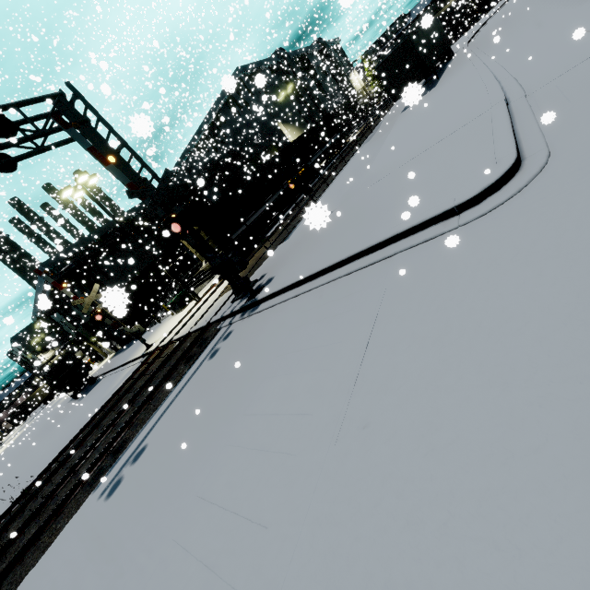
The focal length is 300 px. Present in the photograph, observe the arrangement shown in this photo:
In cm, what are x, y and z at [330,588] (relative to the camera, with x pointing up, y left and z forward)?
(-248, -30, 249)

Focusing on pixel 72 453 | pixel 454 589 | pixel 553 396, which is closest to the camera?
pixel 454 589

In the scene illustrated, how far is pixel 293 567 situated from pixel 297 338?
3.95m

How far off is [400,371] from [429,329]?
724mm

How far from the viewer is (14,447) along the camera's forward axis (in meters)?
37.4

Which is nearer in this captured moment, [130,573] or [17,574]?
[130,573]

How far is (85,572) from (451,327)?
739cm

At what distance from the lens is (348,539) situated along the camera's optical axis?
8.80 feet

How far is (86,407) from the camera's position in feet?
68.4

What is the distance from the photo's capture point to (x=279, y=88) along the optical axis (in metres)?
44.2

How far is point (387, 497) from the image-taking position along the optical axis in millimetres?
2715

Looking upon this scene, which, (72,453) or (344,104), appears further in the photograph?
(344,104)

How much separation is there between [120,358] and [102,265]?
999 centimetres

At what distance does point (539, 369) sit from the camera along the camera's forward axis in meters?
2.66

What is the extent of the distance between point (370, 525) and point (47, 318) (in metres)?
53.0

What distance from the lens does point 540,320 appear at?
2.99 m

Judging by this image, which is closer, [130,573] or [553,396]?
[553,396]

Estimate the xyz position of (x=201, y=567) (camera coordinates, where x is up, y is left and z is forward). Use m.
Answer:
(-3.28, 1.13, 3.56)

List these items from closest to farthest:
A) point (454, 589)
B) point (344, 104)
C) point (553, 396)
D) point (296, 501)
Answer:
point (454, 589) → point (553, 396) → point (296, 501) → point (344, 104)

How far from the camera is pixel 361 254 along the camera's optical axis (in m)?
7.09

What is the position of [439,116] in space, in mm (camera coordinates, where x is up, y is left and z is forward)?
(7450, -6025, 12320)

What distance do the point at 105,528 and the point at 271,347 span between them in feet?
15.9

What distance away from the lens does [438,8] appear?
56.9m
